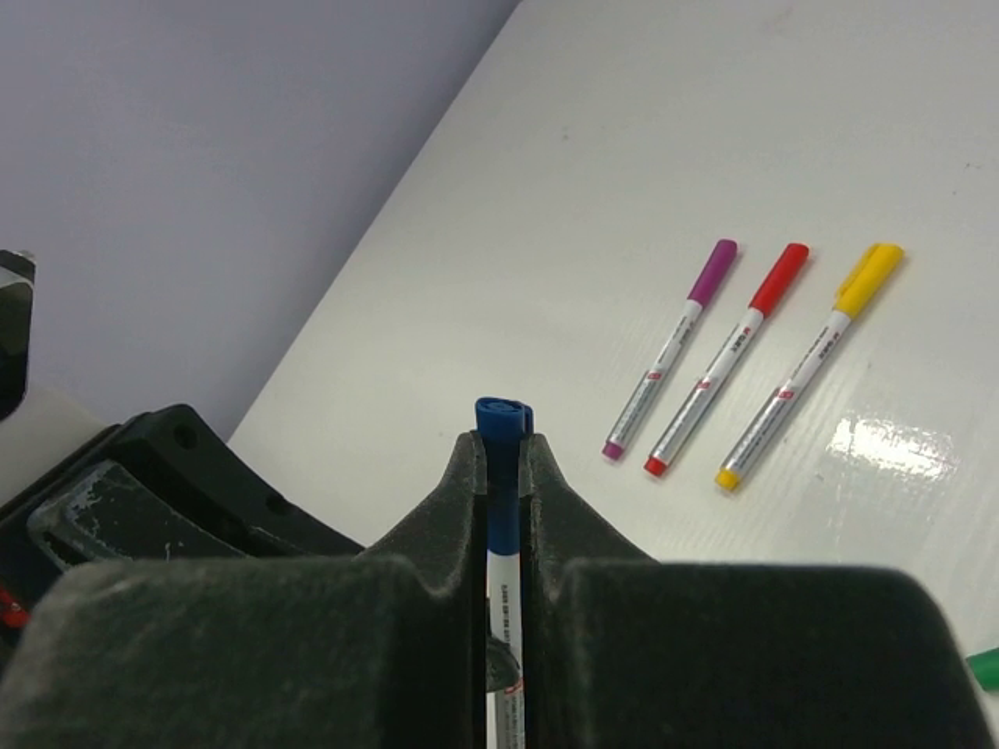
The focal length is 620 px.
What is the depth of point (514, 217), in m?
0.512
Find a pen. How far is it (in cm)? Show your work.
Pixel: (879, 261)
Endpoints: (719, 485), (890, 245)
Apparent size = √((890 - 719)² + (485 - 245)²) = 295 px
True size ≈ 14.0 cm
Depth = focal length · true size / apparent size = 620 · 14.0 / 295 = 29.4 cm
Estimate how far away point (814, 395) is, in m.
0.286
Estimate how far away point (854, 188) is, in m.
0.325
